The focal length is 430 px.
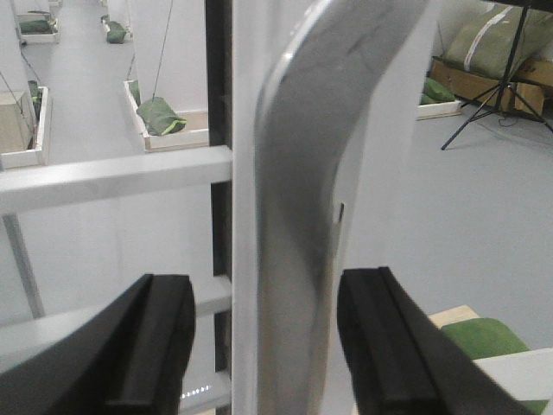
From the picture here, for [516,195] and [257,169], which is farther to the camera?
[516,195]

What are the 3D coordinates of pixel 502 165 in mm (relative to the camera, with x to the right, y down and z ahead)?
(1268, -121, 2371)

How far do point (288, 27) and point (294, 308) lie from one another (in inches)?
4.25

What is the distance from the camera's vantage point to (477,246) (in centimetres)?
175.9

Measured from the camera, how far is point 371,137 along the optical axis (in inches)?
7.63

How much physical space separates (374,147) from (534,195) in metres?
2.248

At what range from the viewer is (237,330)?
0.266 meters

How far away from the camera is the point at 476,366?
8.0 centimetres

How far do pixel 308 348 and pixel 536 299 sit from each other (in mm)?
1636

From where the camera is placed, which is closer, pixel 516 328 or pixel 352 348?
pixel 352 348

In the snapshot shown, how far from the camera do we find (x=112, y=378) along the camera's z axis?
0.266ft

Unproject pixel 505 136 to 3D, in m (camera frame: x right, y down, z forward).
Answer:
(1.471, -0.323, 2.721)

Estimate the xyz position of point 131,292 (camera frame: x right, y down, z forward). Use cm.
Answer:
(-3.2, 2.5, 10.0)

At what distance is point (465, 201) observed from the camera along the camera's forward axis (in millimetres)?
2068

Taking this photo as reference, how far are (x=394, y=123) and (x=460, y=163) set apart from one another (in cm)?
244.5

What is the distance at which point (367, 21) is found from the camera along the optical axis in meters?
0.097

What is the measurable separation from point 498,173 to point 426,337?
2.498m

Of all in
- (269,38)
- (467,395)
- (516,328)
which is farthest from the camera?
(516,328)

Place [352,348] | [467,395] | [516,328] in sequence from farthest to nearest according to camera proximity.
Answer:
[516,328] → [352,348] → [467,395]

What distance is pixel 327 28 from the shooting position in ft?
0.312

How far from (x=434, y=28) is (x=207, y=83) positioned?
107mm

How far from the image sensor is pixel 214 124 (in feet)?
0.745

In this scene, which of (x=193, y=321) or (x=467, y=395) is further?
(x=193, y=321)
